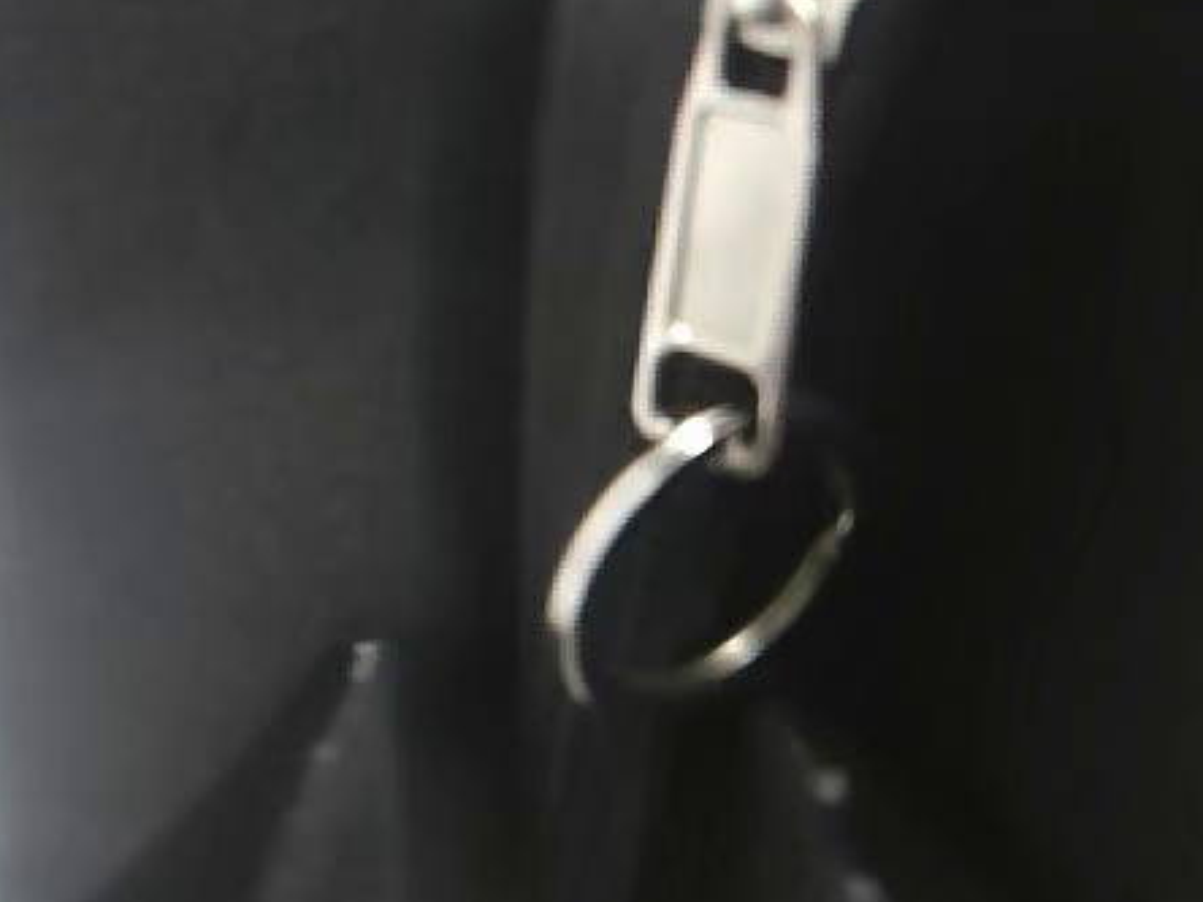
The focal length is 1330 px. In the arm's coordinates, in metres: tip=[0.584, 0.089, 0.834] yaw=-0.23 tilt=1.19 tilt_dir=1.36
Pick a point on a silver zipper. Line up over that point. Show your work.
Silver zipper: at (749, 180)
Where the gripper would land: (563, 745)
Gap right in the picture ≈ 0.014 m
Gap up in the picture ≈ 0.011 m
Picture right, in the arm's axes = (cos(yaw), sin(yaw)) = (cos(-0.23), sin(-0.23)) = (0.974, -0.228)
Picture up, in the arm's axes = (-sin(yaw), cos(yaw)) = (0.228, 0.974)
Move = gap right * picture right + gap up * picture up = 0.014 * (0.974, -0.228) + 0.011 * (0.228, 0.974) = (0.016, 0.008) m
Goal = tip + move = (0.584, 0.089) + (0.016, 0.008) = (0.600, 0.097) m
Distance to move = sqrt(0.016^2 + 0.008^2) = 0.018 m
Lined up before the move (within 0.02 m)? 0.018 < 0.02, so yes
